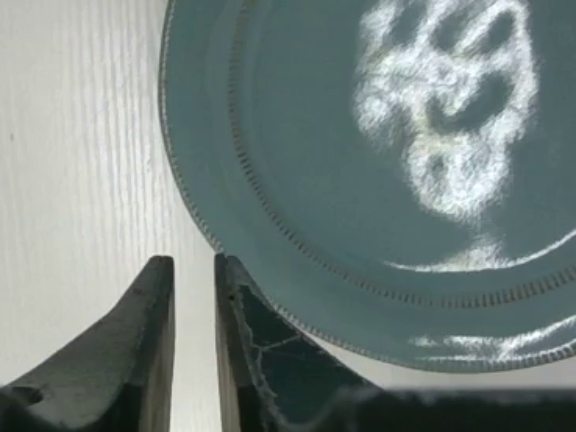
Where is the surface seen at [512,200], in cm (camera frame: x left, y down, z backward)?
(-8.8, -0.7, -28.0)

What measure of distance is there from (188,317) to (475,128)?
0.151 metres

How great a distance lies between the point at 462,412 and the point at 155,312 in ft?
0.251

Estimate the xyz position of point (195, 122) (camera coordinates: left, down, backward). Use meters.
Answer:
(0.038, -0.039, -0.275)

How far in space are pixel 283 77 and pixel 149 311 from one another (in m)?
0.185

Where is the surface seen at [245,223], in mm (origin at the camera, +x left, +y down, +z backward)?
(19, 3, -289)

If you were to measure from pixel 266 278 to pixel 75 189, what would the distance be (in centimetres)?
9.6

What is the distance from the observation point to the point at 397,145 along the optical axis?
279mm

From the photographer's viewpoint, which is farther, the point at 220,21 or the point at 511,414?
the point at 220,21

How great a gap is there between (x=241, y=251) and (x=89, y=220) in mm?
74

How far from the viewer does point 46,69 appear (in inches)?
11.17

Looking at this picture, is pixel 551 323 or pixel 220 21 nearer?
pixel 220 21

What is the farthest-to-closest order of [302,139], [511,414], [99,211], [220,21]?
[99,211] → [302,139] → [220,21] → [511,414]

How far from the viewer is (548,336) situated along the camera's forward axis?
0.297 m

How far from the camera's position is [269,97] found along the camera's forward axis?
27.6cm

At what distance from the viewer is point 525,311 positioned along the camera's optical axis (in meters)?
0.294

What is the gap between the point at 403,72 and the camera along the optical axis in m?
0.269

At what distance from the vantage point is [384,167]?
28.2 centimetres

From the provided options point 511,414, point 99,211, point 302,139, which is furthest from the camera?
point 99,211

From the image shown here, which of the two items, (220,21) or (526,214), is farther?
(526,214)

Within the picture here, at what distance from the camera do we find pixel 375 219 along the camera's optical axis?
0.289 m

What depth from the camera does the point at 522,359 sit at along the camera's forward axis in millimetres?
302

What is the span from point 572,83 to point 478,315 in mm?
101
